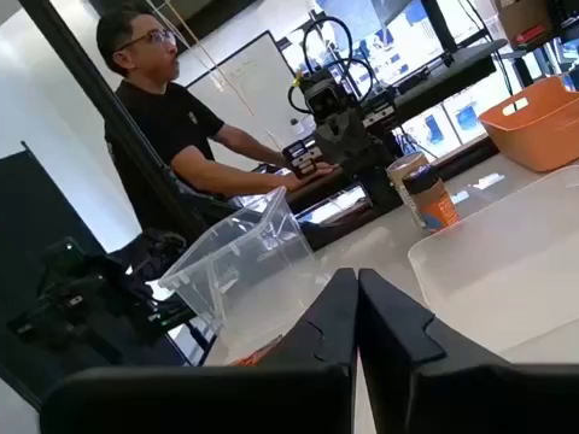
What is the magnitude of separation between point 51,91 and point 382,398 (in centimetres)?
413.7

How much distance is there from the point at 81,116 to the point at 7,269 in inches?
66.55

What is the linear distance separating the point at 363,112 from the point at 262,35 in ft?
11.079

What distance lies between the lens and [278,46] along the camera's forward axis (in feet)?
11.590

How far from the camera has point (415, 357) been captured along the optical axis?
0.193 feet

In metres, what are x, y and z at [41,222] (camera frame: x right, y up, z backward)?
(-1.591, -0.035, -2.647)

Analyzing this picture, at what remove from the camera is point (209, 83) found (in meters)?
3.660

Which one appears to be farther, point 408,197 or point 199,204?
point 199,204

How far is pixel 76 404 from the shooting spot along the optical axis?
38 mm

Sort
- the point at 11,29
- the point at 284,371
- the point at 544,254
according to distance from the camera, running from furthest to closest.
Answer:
the point at 11,29 → the point at 544,254 → the point at 284,371

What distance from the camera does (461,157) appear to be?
76.2cm

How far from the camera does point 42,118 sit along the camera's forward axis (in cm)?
335.1

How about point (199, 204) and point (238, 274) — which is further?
point (199, 204)

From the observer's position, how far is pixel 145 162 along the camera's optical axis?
0.776 metres

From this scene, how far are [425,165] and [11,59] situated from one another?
392.5cm

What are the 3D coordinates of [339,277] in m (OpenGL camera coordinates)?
(0.013, -0.015, -0.097)

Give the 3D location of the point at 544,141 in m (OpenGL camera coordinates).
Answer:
(0.338, 0.100, -0.492)

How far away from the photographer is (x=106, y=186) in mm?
3611

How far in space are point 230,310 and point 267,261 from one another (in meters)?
0.109

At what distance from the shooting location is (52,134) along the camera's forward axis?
3364 millimetres

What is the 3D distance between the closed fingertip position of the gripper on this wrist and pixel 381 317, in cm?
3.4

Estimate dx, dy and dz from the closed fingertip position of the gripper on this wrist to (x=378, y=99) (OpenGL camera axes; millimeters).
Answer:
(109, 188, -450)

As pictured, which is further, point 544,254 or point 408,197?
point 408,197

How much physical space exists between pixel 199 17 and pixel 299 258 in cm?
377.1

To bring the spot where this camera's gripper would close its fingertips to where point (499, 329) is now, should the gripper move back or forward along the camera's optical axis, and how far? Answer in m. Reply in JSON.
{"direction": "forward", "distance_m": 0.193}

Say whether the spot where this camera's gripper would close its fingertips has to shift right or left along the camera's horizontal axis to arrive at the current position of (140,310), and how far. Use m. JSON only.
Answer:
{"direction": "left", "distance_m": 0.351}

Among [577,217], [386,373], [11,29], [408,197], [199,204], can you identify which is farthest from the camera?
[11,29]
